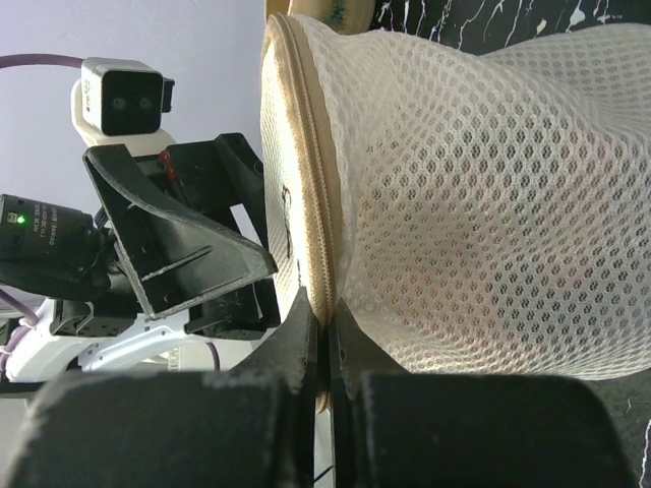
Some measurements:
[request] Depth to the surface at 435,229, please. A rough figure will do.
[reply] 12 cm
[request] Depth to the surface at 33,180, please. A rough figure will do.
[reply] 61 cm
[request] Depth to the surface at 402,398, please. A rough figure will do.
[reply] 4 cm
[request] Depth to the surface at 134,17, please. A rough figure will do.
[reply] 53 cm
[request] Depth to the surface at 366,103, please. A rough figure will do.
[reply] 12 cm
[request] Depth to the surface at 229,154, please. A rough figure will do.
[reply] 28 cm
